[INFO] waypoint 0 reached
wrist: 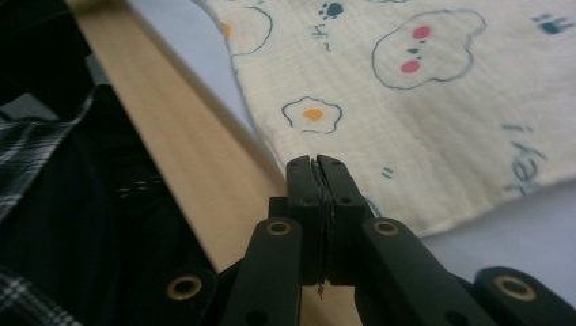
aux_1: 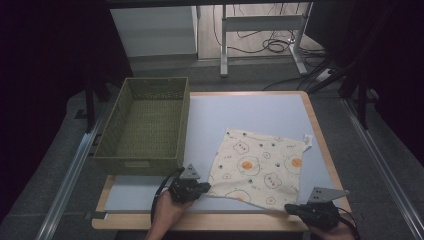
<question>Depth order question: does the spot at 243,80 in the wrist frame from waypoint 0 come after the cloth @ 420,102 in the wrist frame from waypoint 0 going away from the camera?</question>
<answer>Yes</answer>
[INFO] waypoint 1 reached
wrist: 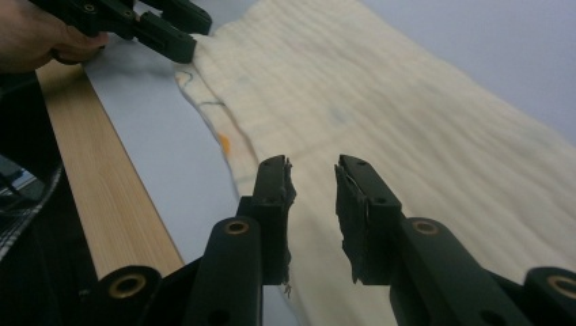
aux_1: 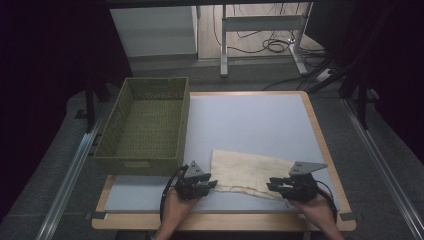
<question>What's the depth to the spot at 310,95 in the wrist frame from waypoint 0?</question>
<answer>The depth is 7.0 inches.</answer>
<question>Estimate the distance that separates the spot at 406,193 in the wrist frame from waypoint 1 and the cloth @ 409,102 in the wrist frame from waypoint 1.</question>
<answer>Around 2.5 inches.</answer>
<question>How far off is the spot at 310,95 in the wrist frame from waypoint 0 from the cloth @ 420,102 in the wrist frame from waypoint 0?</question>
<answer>2.4 inches</answer>
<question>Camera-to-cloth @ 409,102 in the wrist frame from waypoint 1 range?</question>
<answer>It's roughly 7.3 inches from the lens.</answer>
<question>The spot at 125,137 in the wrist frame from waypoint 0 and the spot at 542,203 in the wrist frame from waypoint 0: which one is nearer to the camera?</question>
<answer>The spot at 542,203 in the wrist frame from waypoint 0 is closest.</answer>
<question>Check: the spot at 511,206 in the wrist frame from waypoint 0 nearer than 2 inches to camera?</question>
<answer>No</answer>
